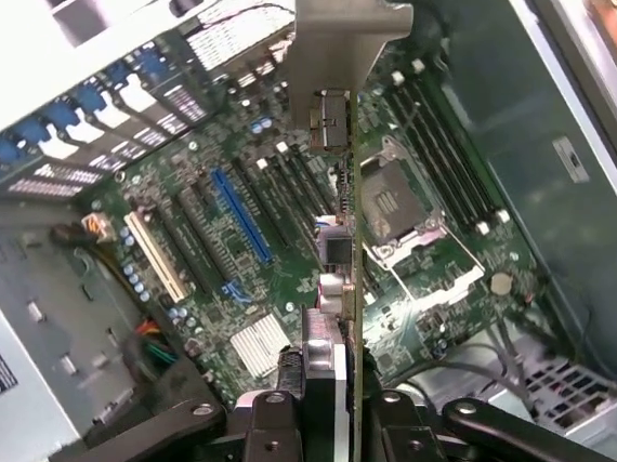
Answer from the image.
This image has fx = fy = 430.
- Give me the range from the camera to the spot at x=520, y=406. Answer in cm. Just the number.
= 30.0
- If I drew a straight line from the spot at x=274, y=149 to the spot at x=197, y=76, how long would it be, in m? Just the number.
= 0.095
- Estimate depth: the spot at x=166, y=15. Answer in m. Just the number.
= 0.222
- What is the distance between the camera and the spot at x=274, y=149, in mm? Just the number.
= 371
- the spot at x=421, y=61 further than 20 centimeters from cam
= Yep
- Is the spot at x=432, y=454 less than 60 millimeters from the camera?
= Nope
